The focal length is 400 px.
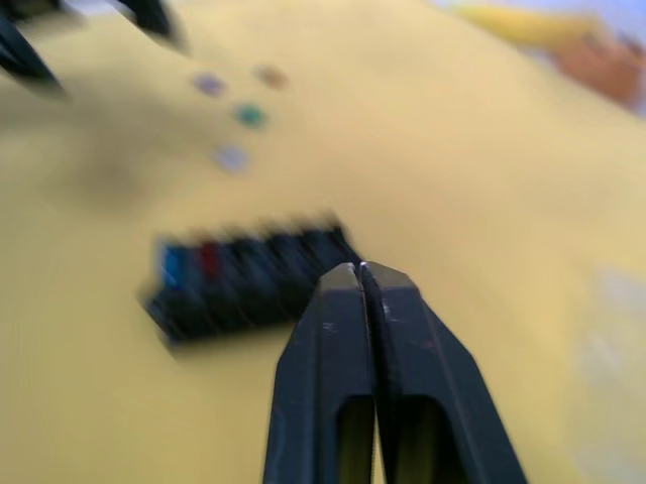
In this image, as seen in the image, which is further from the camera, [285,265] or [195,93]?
[195,93]

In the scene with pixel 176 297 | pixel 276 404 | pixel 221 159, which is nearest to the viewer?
pixel 276 404

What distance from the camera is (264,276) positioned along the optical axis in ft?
0.546

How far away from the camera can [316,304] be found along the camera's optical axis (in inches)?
2.90

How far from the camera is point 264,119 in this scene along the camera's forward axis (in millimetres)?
280

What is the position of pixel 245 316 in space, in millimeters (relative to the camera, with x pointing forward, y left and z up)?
(164, 31, -31)

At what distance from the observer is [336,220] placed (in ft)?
0.711

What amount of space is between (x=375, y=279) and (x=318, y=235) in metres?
0.106

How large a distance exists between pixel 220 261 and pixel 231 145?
0.376 feet

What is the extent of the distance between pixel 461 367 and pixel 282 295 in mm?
109

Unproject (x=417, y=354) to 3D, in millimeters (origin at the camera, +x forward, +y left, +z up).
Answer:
(64, -16, -18)

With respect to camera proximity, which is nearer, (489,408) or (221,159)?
(489,408)

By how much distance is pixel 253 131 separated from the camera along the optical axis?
0.886ft

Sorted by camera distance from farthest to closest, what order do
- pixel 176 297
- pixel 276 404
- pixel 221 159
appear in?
1. pixel 221 159
2. pixel 176 297
3. pixel 276 404

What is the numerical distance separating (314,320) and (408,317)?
1.7cm

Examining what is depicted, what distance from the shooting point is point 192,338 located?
0.529 ft

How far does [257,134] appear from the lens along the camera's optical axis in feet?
0.879

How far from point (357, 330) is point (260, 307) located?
10.3 centimetres

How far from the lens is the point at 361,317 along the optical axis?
2.72 inches

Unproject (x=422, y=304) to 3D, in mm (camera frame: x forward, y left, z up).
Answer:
(73, -19, -12)

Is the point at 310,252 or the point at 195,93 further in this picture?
the point at 195,93

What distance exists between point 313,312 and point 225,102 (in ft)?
0.838

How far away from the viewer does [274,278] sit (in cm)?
16.6
